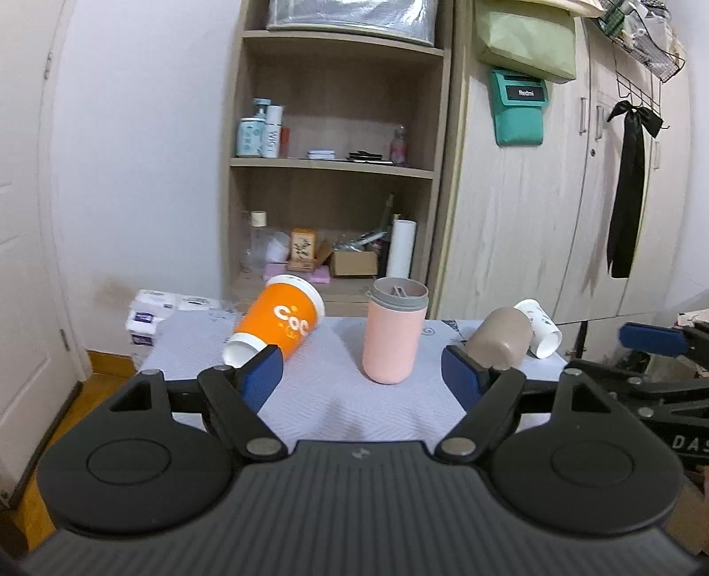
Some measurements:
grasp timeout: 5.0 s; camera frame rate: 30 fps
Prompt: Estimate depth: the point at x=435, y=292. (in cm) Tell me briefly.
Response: The depth at the point at x=435, y=292 is 77.7 cm.

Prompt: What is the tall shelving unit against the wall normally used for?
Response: It is normally used for storing and displaying items.

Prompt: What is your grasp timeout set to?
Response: 5.0 s

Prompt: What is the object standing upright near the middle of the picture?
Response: It is a pink tumbler-style cup with a grey top.

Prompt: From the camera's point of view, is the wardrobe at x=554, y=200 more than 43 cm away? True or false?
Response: True

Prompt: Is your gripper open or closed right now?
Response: My gripper is open, with its two fingers spread apart.

